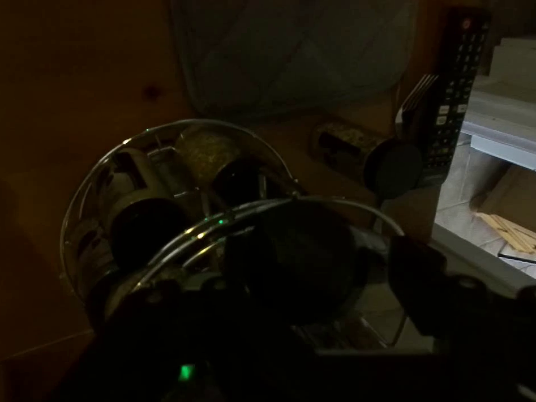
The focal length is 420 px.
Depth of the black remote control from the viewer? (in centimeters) 36.0
